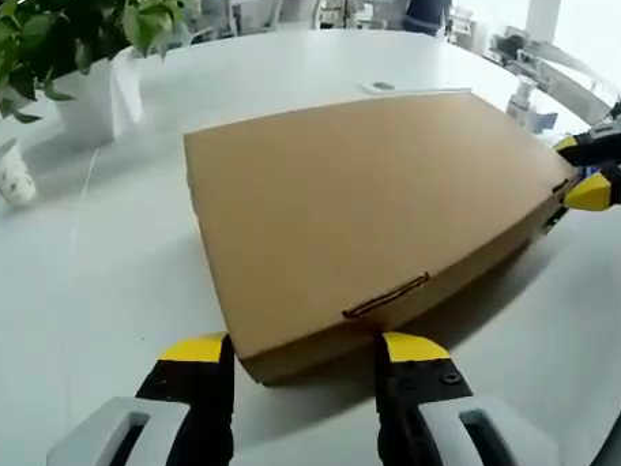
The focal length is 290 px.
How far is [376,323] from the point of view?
11.5 cm

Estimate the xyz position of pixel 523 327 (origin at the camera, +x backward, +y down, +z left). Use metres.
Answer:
(-0.183, 0.082, -0.178)

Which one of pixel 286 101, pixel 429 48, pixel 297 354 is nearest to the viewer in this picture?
pixel 297 354

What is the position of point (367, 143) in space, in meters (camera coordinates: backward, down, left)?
(-0.167, -0.054, -0.035)

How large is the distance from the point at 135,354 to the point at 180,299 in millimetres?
57

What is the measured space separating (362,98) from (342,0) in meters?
4.094

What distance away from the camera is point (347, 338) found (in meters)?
0.113

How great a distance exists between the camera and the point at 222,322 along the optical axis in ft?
0.623

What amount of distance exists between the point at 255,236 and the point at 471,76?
0.774 meters

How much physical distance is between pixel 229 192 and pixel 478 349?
0.201 m

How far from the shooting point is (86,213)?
249mm

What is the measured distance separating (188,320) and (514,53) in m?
4.977

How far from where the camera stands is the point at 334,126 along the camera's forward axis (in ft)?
0.586

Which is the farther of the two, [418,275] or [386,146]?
[386,146]

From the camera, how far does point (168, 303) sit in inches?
7.70

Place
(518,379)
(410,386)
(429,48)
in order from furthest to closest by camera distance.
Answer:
(429,48), (518,379), (410,386)

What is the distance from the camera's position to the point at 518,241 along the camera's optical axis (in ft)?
0.504

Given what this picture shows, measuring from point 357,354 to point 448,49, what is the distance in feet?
3.538

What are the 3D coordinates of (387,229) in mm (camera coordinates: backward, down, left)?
(-126, -1, -34)

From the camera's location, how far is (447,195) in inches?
5.58

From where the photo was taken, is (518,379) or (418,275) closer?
(418,275)

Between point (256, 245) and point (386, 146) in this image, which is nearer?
point (256, 245)

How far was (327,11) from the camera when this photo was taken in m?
3.624
